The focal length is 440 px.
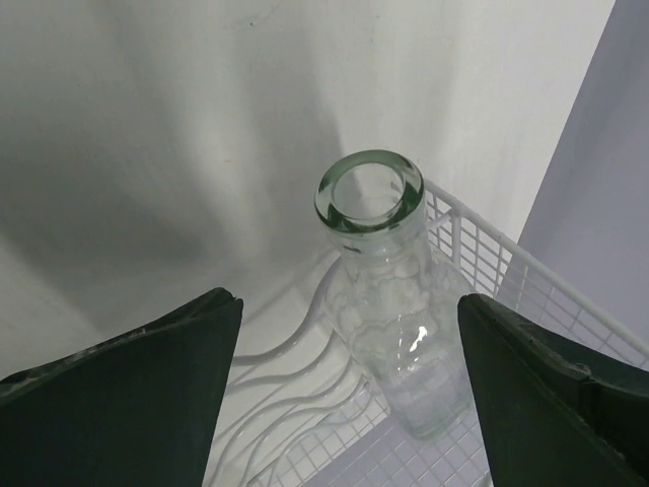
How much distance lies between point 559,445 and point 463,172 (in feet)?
0.551

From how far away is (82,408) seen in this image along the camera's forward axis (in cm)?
6.6

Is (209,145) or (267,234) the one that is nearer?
(209,145)

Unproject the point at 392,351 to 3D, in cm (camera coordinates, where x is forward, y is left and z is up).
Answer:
(17.3, -2.8, -4.3)

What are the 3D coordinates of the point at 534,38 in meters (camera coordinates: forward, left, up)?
(0.181, -0.091, 0.089)

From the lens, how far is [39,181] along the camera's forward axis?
0.342 feet

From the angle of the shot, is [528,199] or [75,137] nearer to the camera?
[75,137]

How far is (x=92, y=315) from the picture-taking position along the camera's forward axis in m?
0.139

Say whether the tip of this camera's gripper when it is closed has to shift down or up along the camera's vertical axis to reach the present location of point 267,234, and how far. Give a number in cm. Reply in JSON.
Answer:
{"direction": "up", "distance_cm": 2.1}

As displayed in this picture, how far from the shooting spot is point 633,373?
2.83 inches

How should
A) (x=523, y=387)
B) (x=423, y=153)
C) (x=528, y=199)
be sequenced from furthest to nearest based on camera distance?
(x=528, y=199) → (x=423, y=153) → (x=523, y=387)

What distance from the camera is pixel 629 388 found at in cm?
6.2

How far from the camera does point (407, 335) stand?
6.66 inches

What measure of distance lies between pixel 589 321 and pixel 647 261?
0.101m

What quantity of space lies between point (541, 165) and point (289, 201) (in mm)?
198

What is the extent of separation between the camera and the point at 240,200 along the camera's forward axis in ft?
0.474

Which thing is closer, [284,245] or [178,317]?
[178,317]

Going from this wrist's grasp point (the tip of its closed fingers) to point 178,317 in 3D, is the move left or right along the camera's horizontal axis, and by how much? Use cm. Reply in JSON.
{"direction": "left", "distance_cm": 4.5}

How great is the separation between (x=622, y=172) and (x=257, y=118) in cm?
27.4

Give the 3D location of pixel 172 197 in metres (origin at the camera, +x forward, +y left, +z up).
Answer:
(0.128, 0.043, 0.013)

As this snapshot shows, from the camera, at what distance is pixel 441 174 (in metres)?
0.209

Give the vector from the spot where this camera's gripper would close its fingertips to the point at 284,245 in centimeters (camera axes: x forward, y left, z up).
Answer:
(2.4, 2.4, 1.7)

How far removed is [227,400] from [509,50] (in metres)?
0.206

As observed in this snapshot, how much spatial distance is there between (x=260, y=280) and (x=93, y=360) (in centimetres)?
9.6

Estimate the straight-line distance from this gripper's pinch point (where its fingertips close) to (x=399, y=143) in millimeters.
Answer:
66

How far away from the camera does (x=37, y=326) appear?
13.0cm

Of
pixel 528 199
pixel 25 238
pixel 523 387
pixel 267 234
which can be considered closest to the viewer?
pixel 523 387
